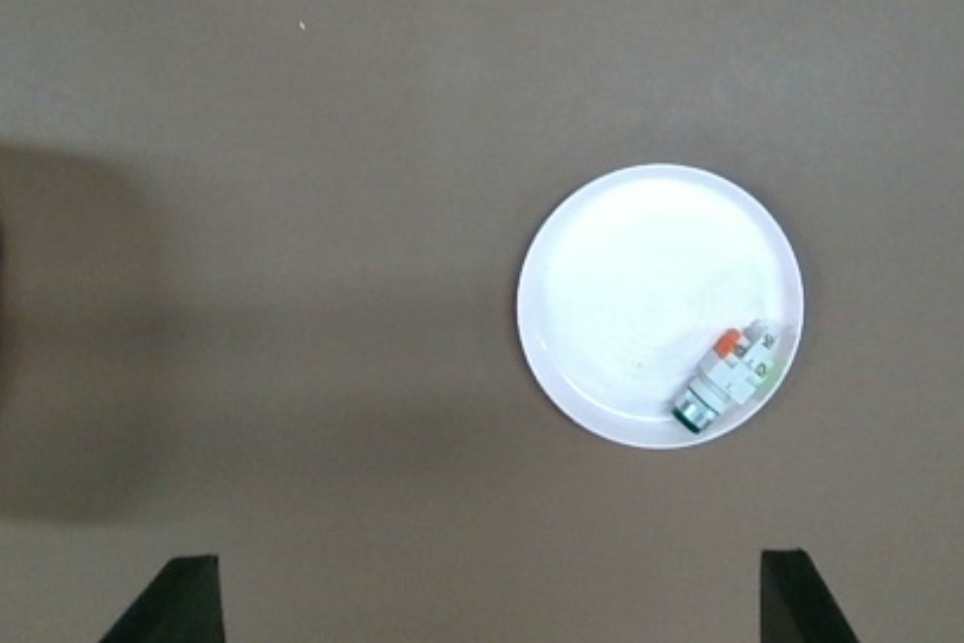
Euclidean distance to the round white plate located at column 658, row 258 from fingertips = 45cm
